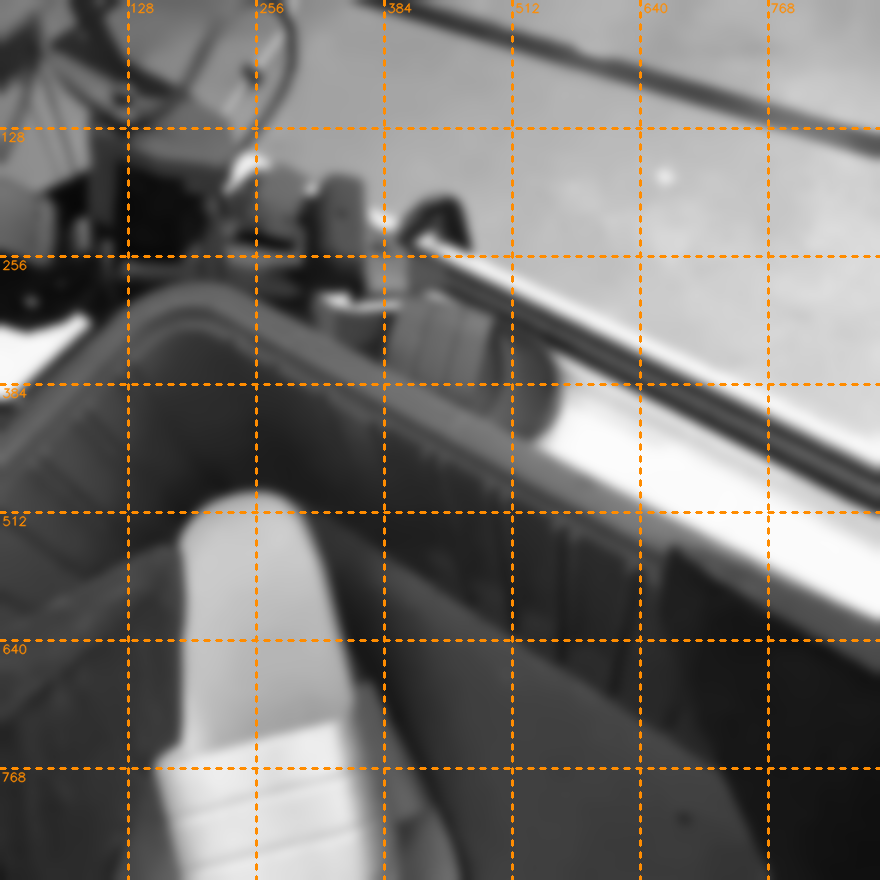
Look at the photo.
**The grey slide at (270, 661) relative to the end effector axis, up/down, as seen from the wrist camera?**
Roughly 19.5 centimeters down.

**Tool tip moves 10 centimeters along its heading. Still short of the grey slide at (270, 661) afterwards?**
yes

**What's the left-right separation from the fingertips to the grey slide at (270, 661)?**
5.6 centimeters left to line up with the grey slide at (270, 661).

